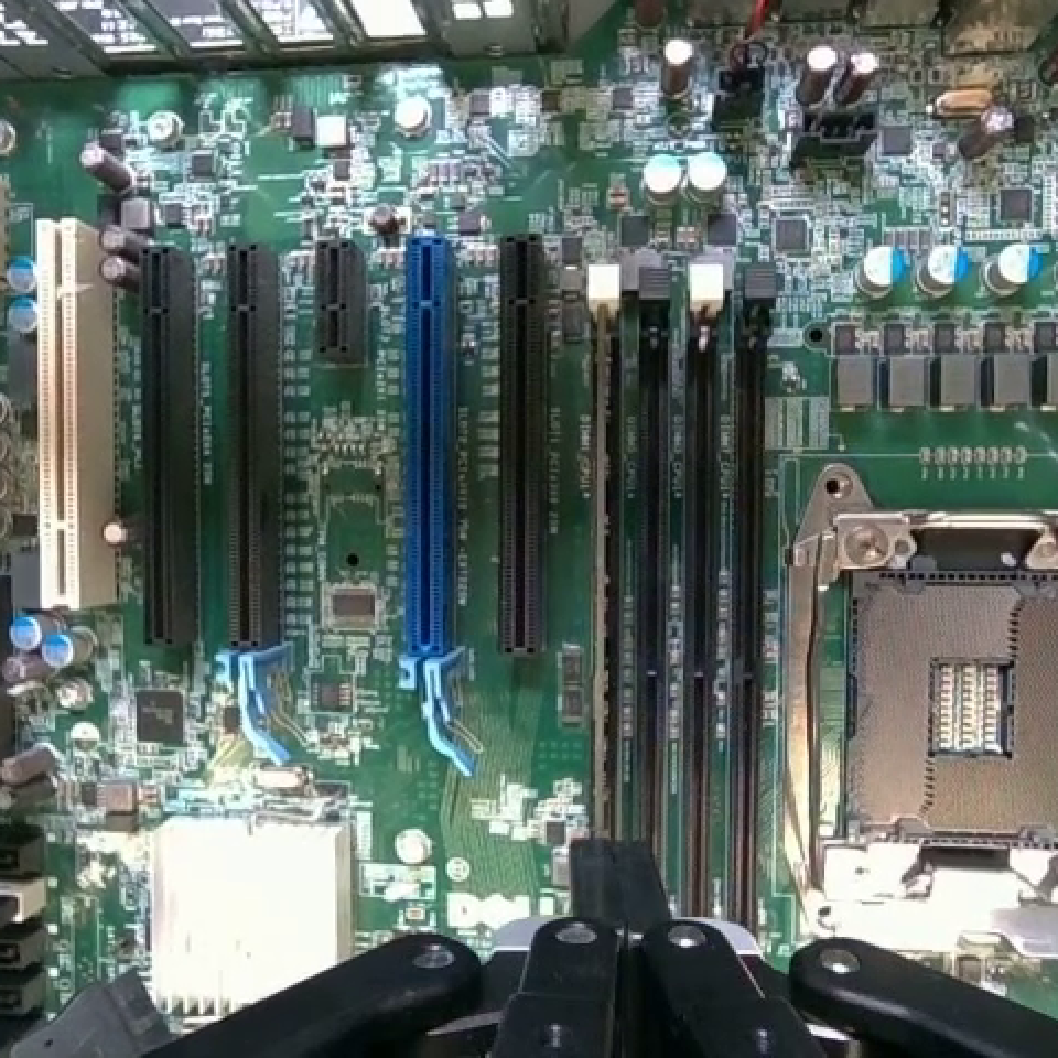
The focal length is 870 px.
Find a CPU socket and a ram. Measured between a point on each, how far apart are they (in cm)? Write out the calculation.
CPU socket: at (975, 706), depth ~ 18.5 cm
Ram: at (605, 574), depth ~ 17.2 cm
Gap across the image ~ 8.6 cm
Depth gap = 18.5 - 17.2 = 1.3 cm
Distance = sqrt(gap across the image**2 + depth gap**2) = sqrt(8.6**2 + 1.3**2) = 8.7 cm
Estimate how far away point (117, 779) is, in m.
0.21
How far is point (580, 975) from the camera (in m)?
0.09
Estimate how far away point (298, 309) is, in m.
0.20
